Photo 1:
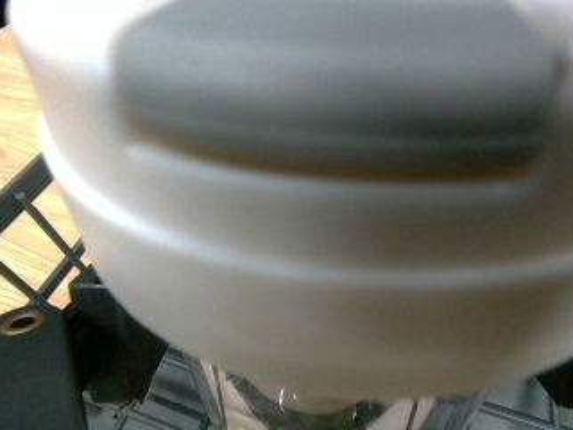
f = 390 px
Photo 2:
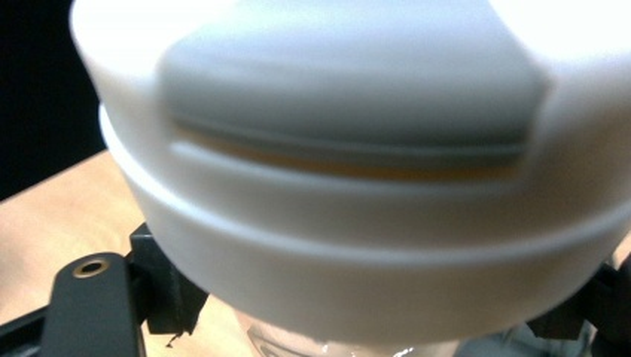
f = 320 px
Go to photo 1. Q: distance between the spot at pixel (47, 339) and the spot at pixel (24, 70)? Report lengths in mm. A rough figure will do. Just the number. 400
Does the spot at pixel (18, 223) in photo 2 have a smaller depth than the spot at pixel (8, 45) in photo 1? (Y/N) Y
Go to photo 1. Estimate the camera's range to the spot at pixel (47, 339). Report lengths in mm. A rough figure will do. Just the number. 62
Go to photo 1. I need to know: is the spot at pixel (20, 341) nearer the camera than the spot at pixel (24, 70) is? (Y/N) Y
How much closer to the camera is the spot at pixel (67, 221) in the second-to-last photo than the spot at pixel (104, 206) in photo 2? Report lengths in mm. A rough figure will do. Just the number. 116
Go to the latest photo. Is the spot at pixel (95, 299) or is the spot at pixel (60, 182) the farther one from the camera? spot at pixel (60, 182)
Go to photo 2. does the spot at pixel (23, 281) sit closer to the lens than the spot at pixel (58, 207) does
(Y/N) Y
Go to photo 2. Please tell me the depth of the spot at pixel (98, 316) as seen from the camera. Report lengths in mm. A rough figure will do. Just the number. 55
